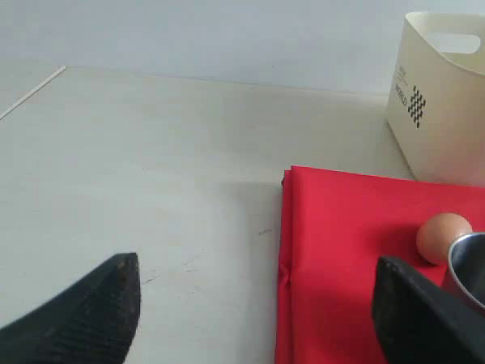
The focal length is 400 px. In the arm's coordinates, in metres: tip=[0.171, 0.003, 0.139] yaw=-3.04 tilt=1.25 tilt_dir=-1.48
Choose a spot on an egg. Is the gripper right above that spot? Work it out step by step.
Egg: pixel (441, 229)
Going straight down, the gripper lands: below the image
Error right in the image ~ 0.155 m
Error up in the image ~ 0.155 m
Image right, in the arm's axes = (cos(yaw), sin(yaw)) = (cos(-3.04), sin(-3.04)) = (-0.995, -0.101)
Image up, in the arm's axes = (-sin(yaw), cos(yaw)) = (0.101, -0.995)
Move = error right * image right + error up * image up = 0.155 * (-0.995, -0.101) + 0.155 * (0.101, -0.995) = (-0.139, -0.170) m
Target = tip + move = (0.171, 0.003) + (-0.139, -0.170) = (0.032, -0.167) m
Distance to move = sqrt((-0.139)**2 + (-0.170)**2) = 0.220 m
Lined up (within 0.02 m)? 0.220 >= 0.02, so no
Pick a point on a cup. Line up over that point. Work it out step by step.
Cup: pixel (481, 276)
Going straight down, the gripper lands: below the image
Error right in the image ~ 0.151 m
Error up in the image ~ 0.092 m
Image right, in the arm's axes = (cos(yaw), sin(yaw)) = (cos(-3.04), sin(-3.04)) = (-0.995, -0.101)
Image up, in the arm's axes = (-sin(yaw), cos(yaw)) = (0.101, -0.995)
Move = error right * image right + error up * image up = 0.151 * (-0.995, -0.101) + 0.092 * (0.101, -0.995) = (-0.141, -0.107) m
Target = tip + move = (0.171, 0.003) + (-0.141, -0.107) = (0.030, -0.104) m
Distance to move = sqrt((-0.141)**2 + (-0.107)**2) = 0.177 m
Lined up before the move (within 0.02 m)? 0.177 >= 0.02, so no
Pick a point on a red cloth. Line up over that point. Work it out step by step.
Red cloth: pixel (344, 219)
Going straight down, the gripper lands: below the image
Error right in the image ~ 0.084 m
Error up in the image ~ 0.184 m
Image right, in the arm's axes = (cos(yaw), sin(yaw)) = (cos(-3.04), sin(-3.04)) = (-0.995, -0.101)
Image up, in the arm's axes = (-sin(yaw), cos(yaw)) = (0.101, -0.995)
Move = error right * image right + error up * image up = 0.084 * (-0.995, -0.101) + 0.184 * (0.101, -0.995) = (-0.065, -0.192) m
Target = tip + move = (0.171, 0.003) + (-0.065, -0.192) = (0.106, -0.189) m
Distance to move = sqrt((-0.065)**2 + (-0.192)**2) = 0.203 m
Lined up before the move (within 0.02 m)? 0.203 >= 0.02, so no
